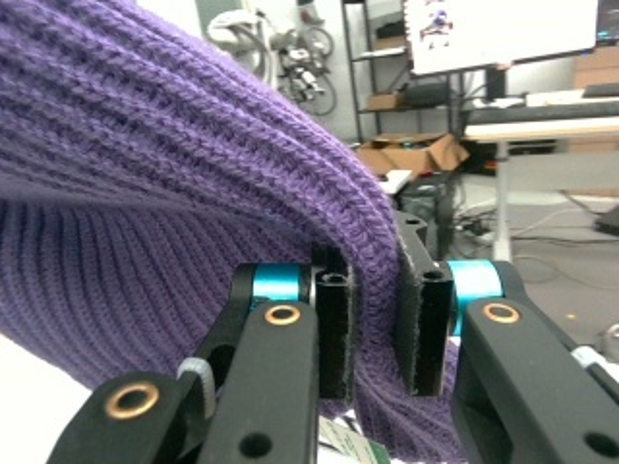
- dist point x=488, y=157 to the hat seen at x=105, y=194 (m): 2.759
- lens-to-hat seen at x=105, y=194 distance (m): 0.088
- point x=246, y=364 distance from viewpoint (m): 0.060
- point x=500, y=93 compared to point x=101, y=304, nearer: point x=101, y=304
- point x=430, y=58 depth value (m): 1.539
